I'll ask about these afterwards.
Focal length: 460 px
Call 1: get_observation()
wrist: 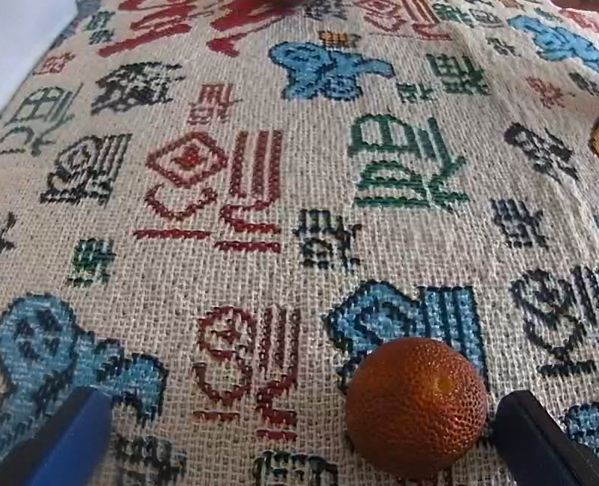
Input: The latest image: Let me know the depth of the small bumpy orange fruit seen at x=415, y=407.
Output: 83mm or so.
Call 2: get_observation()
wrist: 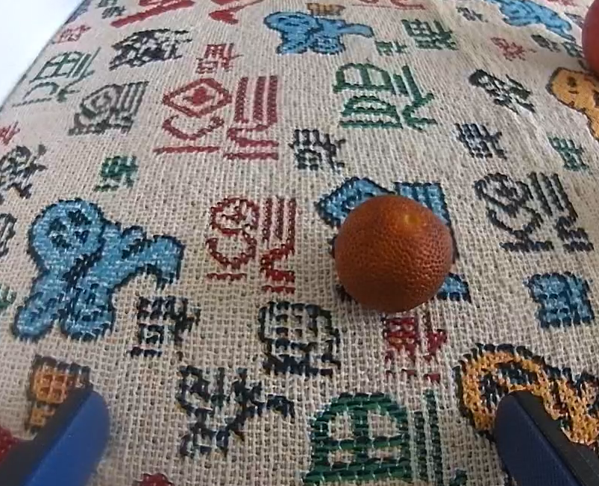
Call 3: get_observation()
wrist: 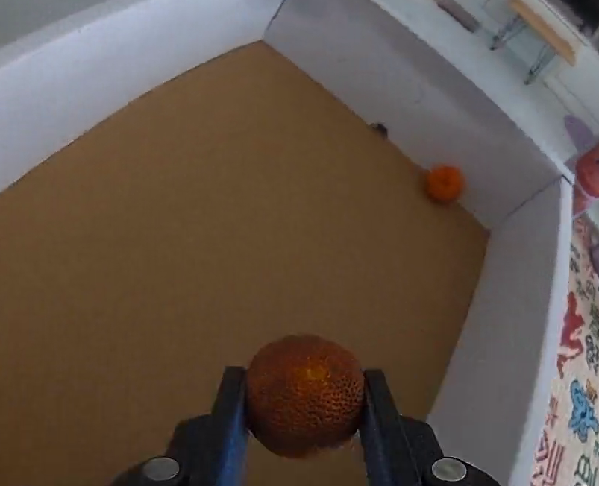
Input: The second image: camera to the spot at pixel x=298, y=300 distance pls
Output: Somewhere near 128mm.
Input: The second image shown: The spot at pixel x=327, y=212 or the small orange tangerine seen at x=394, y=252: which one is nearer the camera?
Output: The small orange tangerine seen at x=394, y=252 is nearer the lens.
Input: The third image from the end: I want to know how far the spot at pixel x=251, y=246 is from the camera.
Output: The spot at pixel x=251, y=246 sits about 141mm away.
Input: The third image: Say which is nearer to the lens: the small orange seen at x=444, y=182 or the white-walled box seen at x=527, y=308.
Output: The closer one is the white-walled box.
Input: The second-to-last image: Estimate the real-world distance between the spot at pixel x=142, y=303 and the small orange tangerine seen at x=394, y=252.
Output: My estimate is 72mm.
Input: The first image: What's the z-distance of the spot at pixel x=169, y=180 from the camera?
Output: Around 159mm.
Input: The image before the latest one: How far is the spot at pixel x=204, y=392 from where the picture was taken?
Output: Around 111mm.
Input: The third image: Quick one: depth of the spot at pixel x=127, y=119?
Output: The depth is 288mm.
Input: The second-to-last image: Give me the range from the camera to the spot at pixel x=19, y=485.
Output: It's 63mm away.
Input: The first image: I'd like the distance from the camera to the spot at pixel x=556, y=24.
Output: 266mm.
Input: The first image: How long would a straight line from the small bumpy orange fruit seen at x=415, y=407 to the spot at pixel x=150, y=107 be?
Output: Looks like 164mm.
